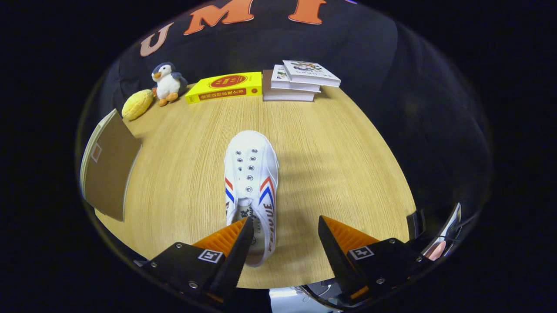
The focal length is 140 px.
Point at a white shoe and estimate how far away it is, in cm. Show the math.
Position in the image: (250, 174)
Edge pixels: (224, 198), (276, 198)
Size in the image = 276 - 224 = 52 px
True size ~ 6.9 cm
Depth = focal length * true size / size in the image = 140 * 6.9 / 52 = 18.6 cm
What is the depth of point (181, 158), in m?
0.26
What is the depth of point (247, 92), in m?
0.39
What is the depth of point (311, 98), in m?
0.39
